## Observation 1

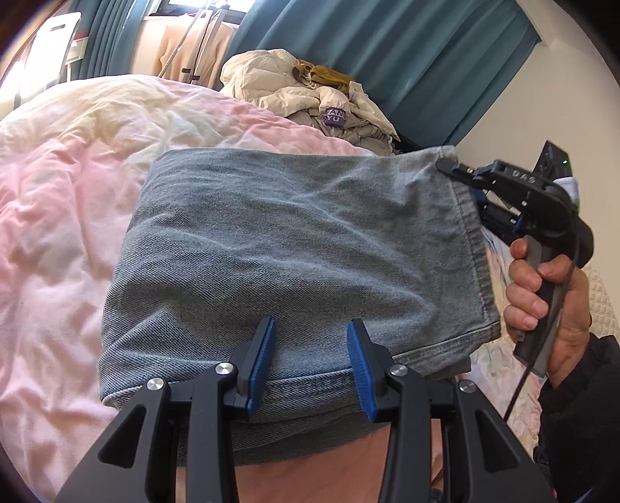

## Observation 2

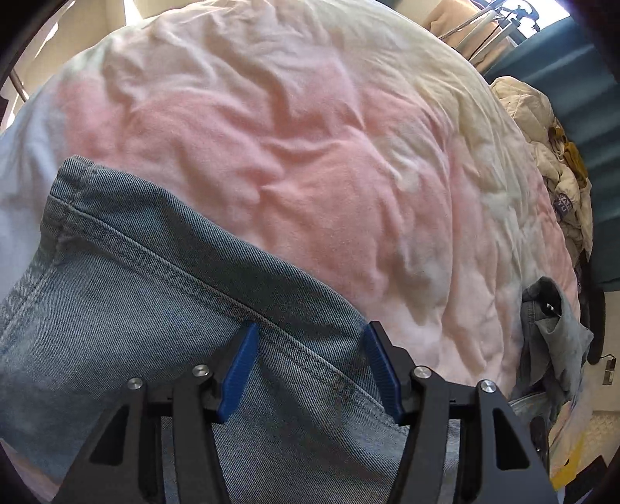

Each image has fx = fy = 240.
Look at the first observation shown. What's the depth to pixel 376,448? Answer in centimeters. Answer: approximately 15.6 centimeters
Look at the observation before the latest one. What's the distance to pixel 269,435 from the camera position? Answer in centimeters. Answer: approximately 9.0 centimeters
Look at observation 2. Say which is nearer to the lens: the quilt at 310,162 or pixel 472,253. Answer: the quilt at 310,162
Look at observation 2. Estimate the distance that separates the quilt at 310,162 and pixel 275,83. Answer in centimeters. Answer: approximately 6.9 centimeters
